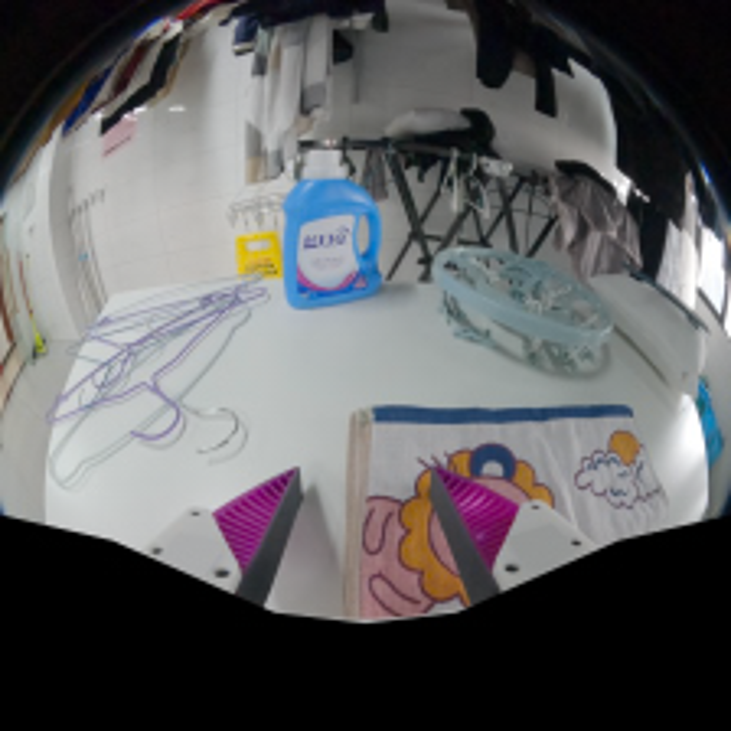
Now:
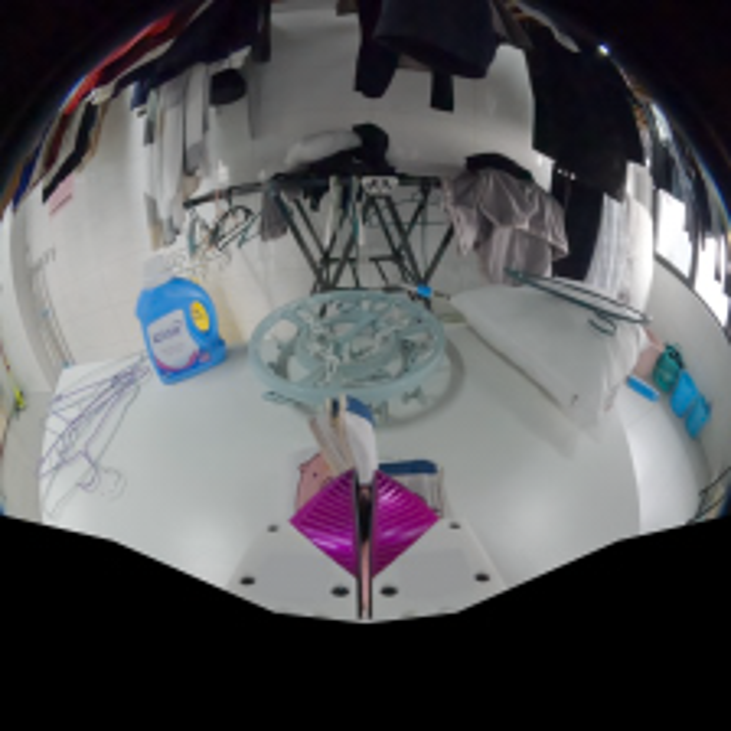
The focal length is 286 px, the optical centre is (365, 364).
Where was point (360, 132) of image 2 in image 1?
[470, 116]
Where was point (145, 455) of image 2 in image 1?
[286, 388]
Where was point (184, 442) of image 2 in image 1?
[358, 373]
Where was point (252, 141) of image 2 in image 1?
[352, 105]
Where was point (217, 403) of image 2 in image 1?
[390, 333]
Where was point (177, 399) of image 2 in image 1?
[326, 325]
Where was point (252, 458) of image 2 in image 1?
[471, 395]
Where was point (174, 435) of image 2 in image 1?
[337, 364]
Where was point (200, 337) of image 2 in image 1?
[361, 258]
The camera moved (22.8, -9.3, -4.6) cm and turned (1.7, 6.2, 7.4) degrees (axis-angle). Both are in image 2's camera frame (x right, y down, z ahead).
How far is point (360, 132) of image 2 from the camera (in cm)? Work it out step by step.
In image 1: (470, 116)
Lens distortion: too large to triangulate
Depth ≈ 87.1 cm
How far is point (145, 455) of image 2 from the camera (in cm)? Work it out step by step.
In image 1: (286, 388)
Lens distortion: too large to triangulate
Depth ≈ 31.5 cm
